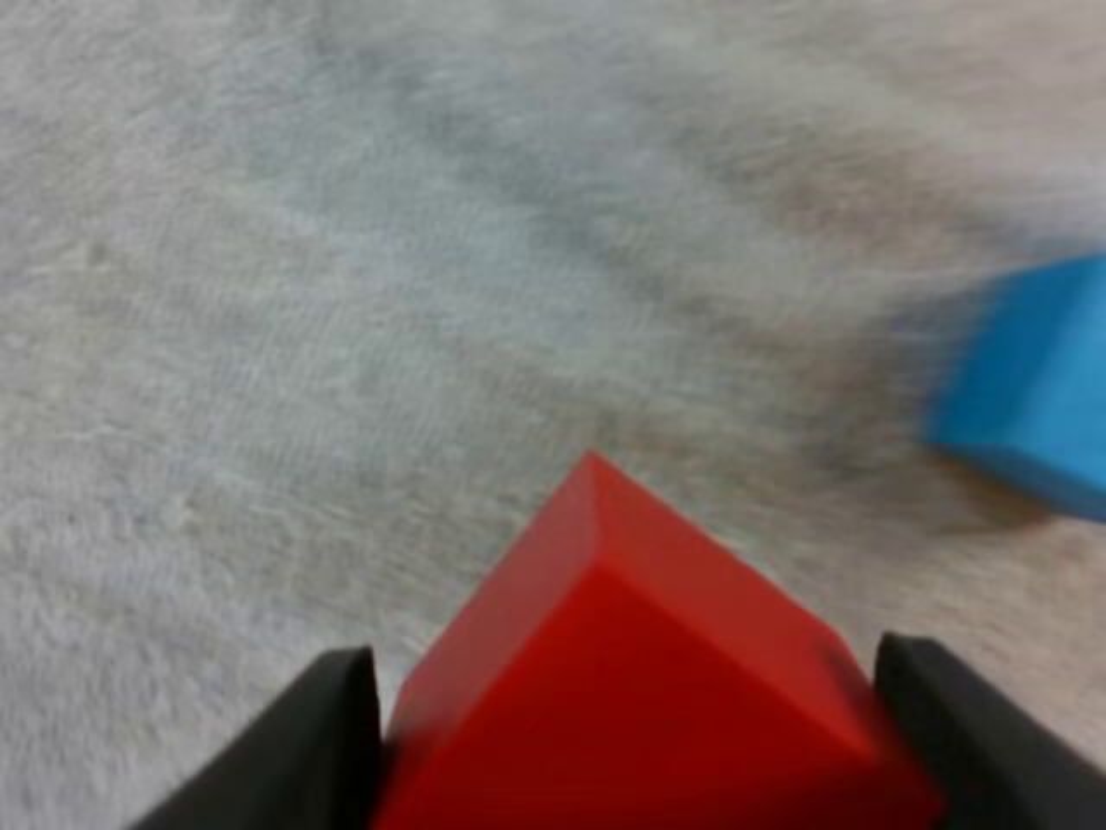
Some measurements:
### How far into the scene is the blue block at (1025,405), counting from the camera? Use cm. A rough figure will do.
19

